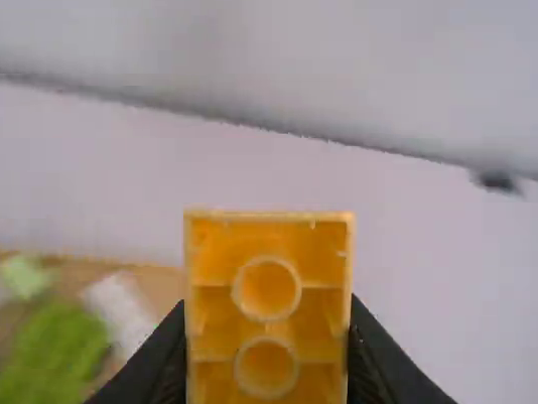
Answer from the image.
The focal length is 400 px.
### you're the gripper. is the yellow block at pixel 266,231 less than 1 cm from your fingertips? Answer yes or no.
No.

